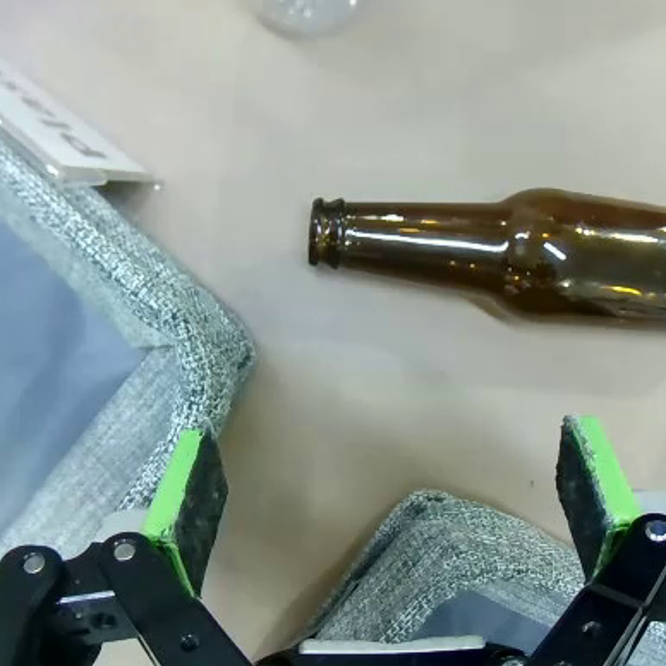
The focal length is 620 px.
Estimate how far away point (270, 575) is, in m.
0.237
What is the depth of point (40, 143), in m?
0.178
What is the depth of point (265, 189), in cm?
25.9
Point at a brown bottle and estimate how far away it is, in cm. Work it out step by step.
Location: (546, 251)
Endpoints: (531, 316), (543, 190)
Span in the image = √((543 - 531)² + (316 - 190)²) = 127 px
Real span ≈ 5.0 cm
Depth = focal length · real span / span in the image = 620 · 5.0 / 127 = 24.4 cm
